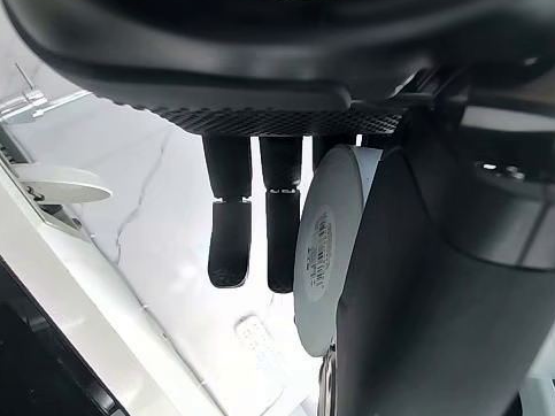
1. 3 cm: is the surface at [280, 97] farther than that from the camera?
yes
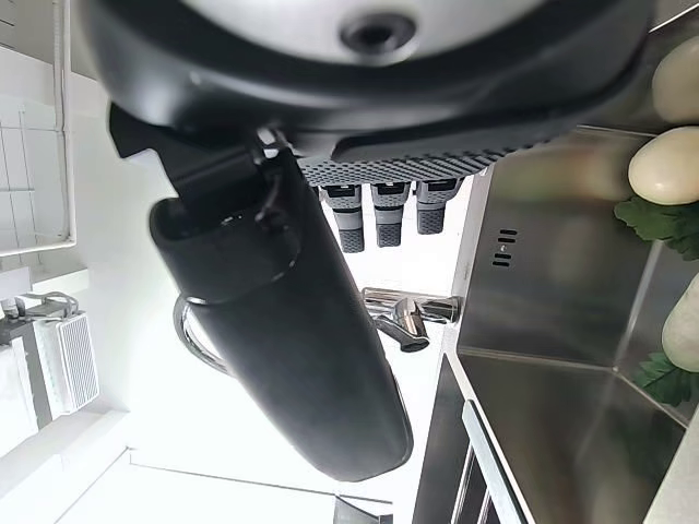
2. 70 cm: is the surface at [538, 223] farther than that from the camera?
no
